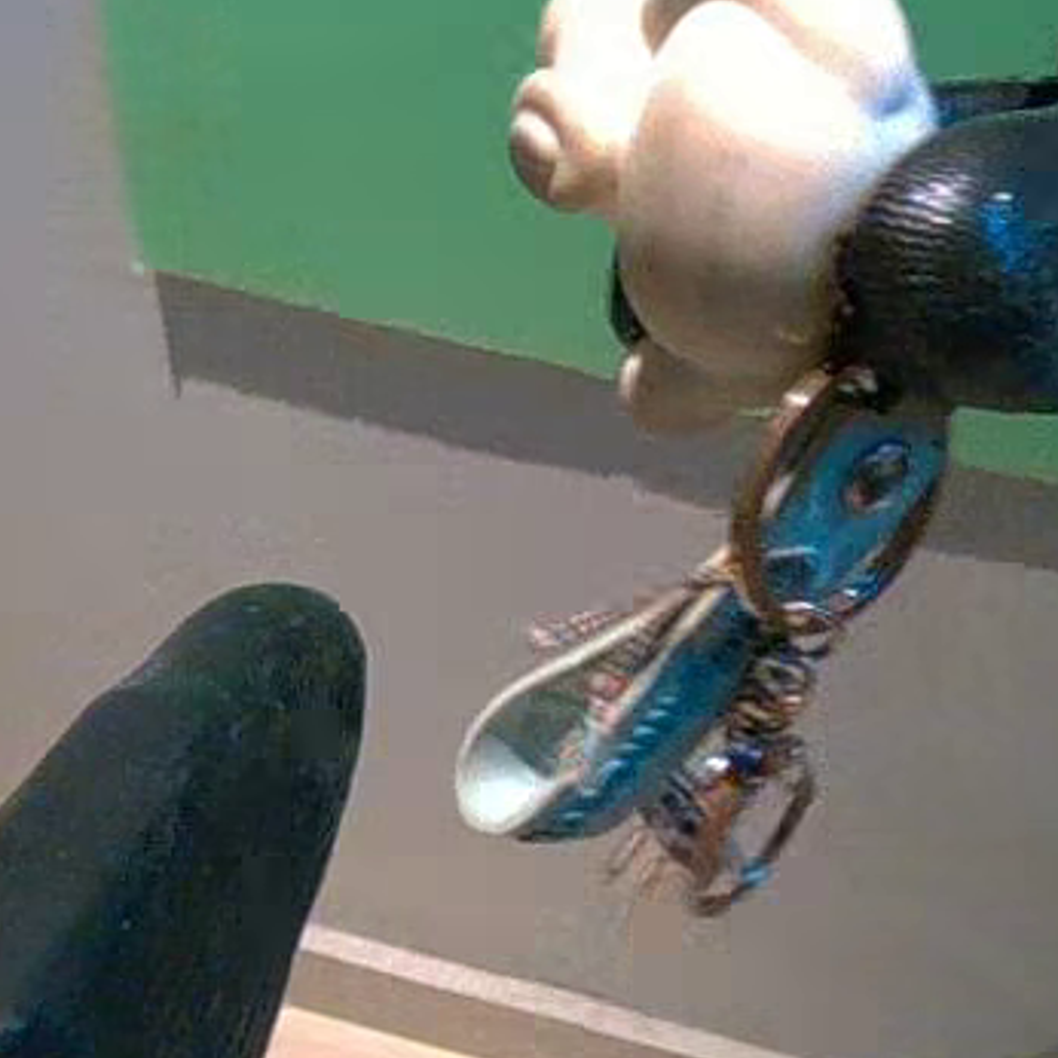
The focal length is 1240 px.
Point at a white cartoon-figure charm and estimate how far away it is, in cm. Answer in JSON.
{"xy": [717, 105], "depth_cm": 9.7}
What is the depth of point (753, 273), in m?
0.100
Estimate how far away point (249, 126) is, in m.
0.438
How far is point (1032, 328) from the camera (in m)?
0.095
